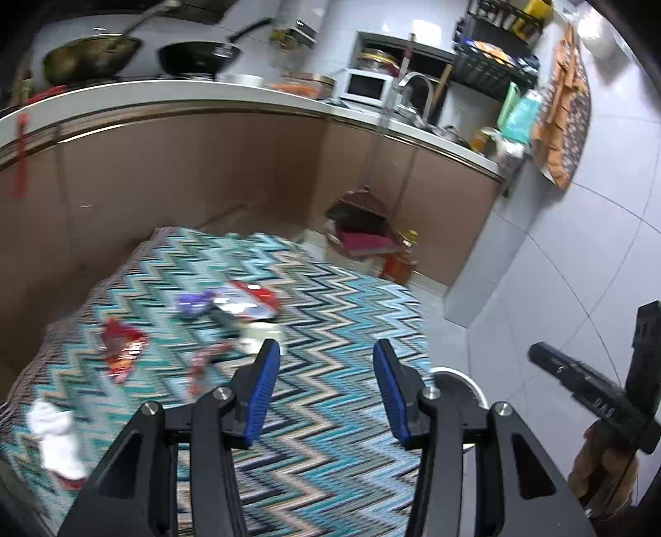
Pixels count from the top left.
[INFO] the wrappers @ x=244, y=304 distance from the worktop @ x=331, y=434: 20.2 centimetres
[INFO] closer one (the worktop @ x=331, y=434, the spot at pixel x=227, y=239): The worktop @ x=331, y=434
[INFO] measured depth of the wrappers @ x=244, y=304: 33.4 centimetres
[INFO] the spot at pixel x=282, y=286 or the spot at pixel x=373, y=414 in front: The spot at pixel x=373, y=414
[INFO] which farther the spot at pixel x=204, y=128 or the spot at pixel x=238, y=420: The spot at pixel x=204, y=128
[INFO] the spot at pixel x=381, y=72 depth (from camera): 128.6 centimetres
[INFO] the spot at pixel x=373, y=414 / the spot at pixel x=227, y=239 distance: 40.9 centimetres
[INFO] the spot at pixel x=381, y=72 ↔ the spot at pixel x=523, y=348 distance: 179.2 centimetres
